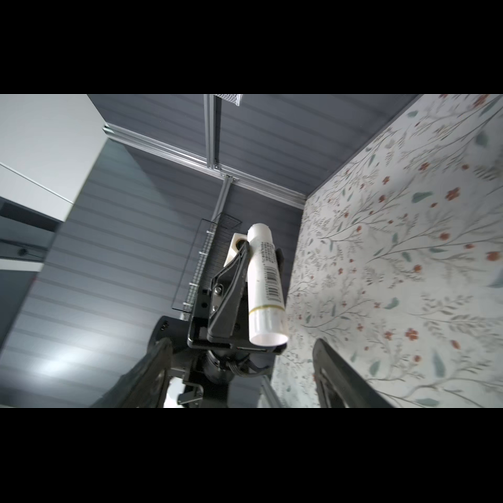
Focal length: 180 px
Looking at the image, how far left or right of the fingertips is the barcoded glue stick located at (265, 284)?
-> right by 0.017 m
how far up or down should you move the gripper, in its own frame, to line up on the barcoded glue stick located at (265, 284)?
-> up by 0.012 m
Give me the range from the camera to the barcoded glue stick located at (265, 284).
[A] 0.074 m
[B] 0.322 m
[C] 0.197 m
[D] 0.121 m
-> D
